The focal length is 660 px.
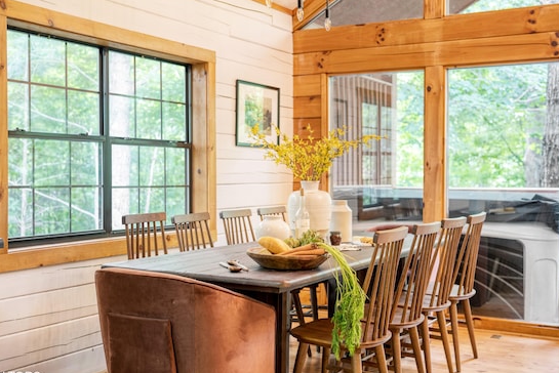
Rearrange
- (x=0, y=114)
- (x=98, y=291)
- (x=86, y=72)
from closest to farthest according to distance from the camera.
(x=98, y=291)
(x=0, y=114)
(x=86, y=72)

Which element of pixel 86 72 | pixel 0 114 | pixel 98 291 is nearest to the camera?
pixel 98 291

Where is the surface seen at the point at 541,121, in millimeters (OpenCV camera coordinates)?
(1969, -490, 4951)

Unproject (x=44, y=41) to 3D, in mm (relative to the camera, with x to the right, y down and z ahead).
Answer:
(-1366, -844, 3808)

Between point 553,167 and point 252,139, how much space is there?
2.33m

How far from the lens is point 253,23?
542 centimetres

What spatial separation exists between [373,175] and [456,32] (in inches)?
52.8

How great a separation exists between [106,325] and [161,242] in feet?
6.12

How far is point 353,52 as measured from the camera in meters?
5.60

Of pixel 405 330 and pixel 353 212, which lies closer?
pixel 405 330

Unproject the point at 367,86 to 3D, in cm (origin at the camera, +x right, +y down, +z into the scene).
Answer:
(76, -86, 564)

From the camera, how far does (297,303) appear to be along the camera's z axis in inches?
169

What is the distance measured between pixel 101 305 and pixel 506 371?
8.73 feet

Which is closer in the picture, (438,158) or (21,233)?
(21,233)

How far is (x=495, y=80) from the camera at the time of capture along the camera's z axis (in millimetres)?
5109

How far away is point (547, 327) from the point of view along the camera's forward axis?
194 inches

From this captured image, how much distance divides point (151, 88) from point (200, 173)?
74cm

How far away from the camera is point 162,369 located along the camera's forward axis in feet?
8.20

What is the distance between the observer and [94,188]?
13.6 ft

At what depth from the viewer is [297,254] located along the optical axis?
2946 millimetres

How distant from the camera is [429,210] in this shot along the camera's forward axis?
5.32 meters

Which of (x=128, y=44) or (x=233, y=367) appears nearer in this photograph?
(x=233, y=367)

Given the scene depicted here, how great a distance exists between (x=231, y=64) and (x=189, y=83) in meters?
0.42
